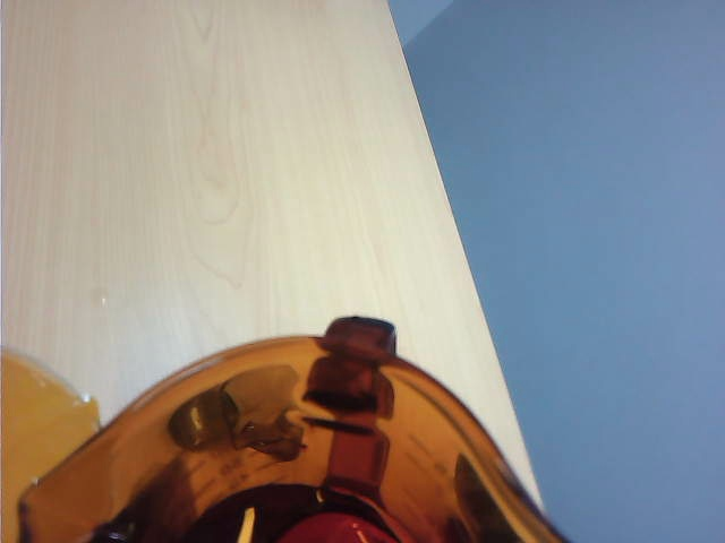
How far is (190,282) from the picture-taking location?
0.374 metres

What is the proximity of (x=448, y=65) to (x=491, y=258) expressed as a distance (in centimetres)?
94.8

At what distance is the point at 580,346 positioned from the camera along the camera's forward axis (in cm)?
149.2

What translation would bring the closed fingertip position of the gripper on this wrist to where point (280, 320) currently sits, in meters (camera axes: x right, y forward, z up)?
(-0.063, 0.324, -0.004)

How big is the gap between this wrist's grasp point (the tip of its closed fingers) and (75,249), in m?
0.292

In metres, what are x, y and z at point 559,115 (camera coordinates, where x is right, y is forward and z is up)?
(0.631, 1.718, 0.512)

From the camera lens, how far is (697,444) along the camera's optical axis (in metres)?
1.247

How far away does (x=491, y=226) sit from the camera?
6.019ft

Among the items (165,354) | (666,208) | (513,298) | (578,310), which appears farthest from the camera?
(513,298)

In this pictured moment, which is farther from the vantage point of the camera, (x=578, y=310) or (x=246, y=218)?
(x=578, y=310)

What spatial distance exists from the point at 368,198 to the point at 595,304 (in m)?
1.122

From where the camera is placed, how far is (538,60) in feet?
6.094

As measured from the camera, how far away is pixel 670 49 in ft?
4.729

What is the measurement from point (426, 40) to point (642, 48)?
1.083 metres

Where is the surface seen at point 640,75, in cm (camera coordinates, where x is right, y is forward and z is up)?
(78.7, 150.0, 56.5)

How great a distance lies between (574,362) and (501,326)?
28.1 cm

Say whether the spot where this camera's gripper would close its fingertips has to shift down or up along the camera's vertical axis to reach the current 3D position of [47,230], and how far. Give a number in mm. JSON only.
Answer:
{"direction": "up", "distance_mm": 61}

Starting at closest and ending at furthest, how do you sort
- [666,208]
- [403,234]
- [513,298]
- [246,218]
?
[246,218], [403,234], [666,208], [513,298]

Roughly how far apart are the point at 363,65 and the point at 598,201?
1071mm

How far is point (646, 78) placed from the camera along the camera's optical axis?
1482mm

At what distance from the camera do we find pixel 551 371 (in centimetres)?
155.0

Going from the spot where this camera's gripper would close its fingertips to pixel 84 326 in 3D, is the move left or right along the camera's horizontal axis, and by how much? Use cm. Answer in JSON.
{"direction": "left", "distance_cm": 16.1}

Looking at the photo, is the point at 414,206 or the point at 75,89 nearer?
the point at 75,89

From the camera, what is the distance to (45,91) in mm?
356

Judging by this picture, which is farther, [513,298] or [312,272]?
[513,298]

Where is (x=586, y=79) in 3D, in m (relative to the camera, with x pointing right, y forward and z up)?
(0.690, 1.645, 0.605)

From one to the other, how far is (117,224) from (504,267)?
60.56 inches
